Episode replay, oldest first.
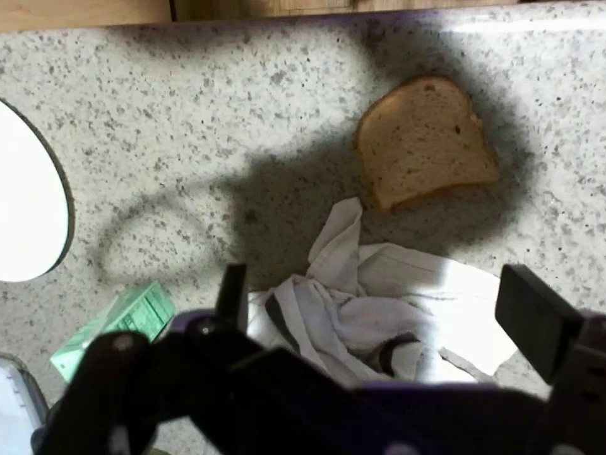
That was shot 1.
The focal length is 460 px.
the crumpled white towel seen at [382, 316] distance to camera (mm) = 414
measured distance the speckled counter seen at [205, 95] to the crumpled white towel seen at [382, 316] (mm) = 246
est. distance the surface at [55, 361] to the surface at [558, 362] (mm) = 428
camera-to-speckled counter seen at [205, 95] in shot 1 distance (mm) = 394
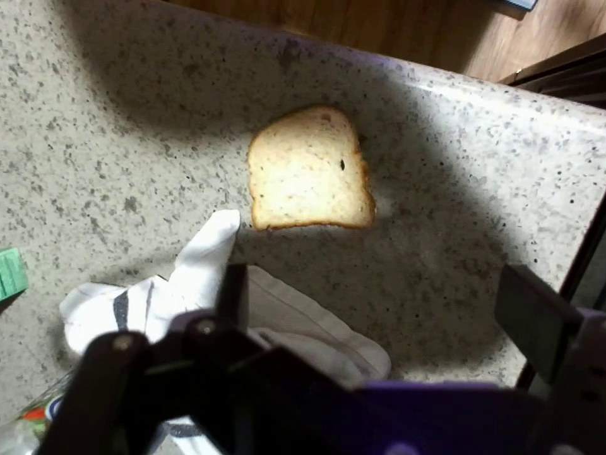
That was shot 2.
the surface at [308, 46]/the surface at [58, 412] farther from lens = surface at [308, 46]
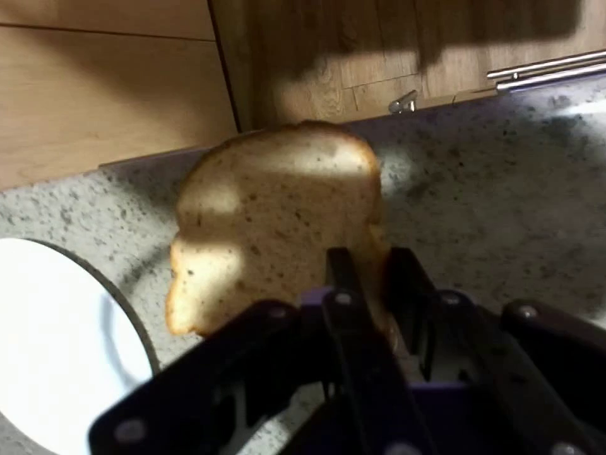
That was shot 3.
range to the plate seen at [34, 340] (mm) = 412
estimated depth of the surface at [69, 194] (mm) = 365
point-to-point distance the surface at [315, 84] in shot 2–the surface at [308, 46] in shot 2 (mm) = 28
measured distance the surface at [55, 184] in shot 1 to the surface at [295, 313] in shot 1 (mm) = 271
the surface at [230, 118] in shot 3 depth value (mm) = 1156
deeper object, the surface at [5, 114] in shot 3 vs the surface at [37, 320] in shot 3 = surface at [5, 114] in shot 3
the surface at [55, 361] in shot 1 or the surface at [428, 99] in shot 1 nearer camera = surface at [428, 99] in shot 1
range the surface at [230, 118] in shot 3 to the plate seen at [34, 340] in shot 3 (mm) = 836
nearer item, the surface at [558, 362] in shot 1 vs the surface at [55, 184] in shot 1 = surface at [558, 362] in shot 1
